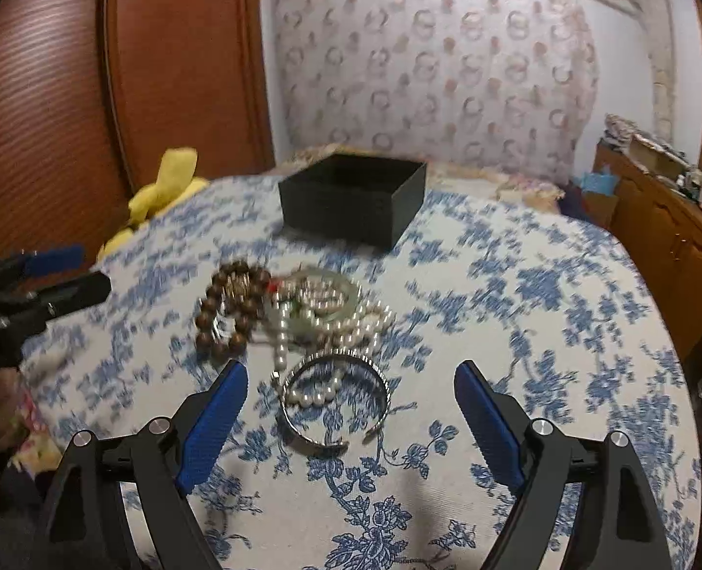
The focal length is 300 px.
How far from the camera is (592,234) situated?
306mm

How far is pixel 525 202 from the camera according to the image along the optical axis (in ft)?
3.34

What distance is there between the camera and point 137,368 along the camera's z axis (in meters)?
0.18

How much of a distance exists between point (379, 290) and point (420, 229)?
110 mm

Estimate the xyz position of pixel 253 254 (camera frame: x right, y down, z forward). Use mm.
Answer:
(-100, -32, 296)

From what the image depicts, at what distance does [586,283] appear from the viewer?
23.4cm

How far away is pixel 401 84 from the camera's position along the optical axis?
5.595 feet

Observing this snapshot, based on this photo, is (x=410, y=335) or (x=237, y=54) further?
(x=237, y=54)

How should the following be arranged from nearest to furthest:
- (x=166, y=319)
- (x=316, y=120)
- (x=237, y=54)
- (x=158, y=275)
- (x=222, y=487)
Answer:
(x=222, y=487) < (x=166, y=319) < (x=158, y=275) < (x=237, y=54) < (x=316, y=120)

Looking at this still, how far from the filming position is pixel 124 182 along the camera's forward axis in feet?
2.35

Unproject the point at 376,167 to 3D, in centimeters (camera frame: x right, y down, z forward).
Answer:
(3.2, -15.0, 36.4)

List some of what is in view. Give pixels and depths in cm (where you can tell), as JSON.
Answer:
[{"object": "open black box", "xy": [352, 197], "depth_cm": 26.7}, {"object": "yellow plush toy", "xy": [156, 196], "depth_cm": 58.6}, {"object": "silver cuff bangle", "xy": [335, 398]}, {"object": "pale green bangle", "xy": [318, 298]}, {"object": "brown wooden bead bracelet", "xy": [228, 308]}]

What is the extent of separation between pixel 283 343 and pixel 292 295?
0.122ft

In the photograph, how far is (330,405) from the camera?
0.547 feet

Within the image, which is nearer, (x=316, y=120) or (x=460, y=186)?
(x=460, y=186)

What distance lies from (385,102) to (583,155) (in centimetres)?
148.0

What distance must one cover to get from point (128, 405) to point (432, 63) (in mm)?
2200

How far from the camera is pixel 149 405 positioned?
6.34 inches
